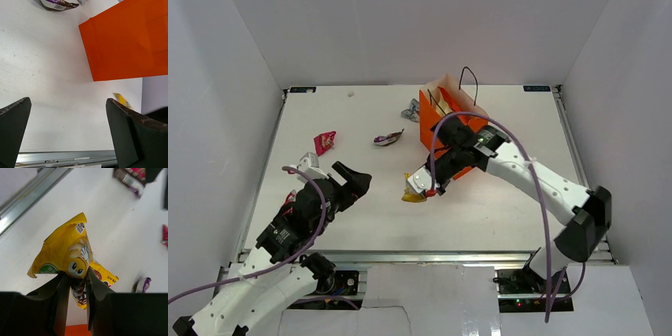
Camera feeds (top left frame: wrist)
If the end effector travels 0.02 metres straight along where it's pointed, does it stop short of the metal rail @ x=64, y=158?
Nope
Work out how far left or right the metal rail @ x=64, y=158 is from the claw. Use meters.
Just about 0.018 metres to the left.
